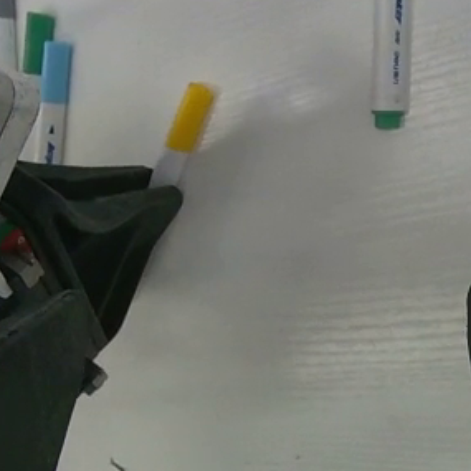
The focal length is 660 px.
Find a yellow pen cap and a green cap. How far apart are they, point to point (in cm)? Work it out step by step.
Yellow pen cap: at (190, 118), depth ≈ 29.7 cm
Green cap: at (37, 23), depth ≈ 32.2 cm
Offset across the image ≈ 9.6 cm
Depth offset = 32.2 - 29.7 = 2.5 cm
Total distance = sqrt(offset across the image^2 + depth offset^2) = sqrt(9.6^2 + 2.5^2) = 9.9 cm
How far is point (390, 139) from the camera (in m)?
0.26
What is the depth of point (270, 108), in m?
0.28
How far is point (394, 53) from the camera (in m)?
0.25
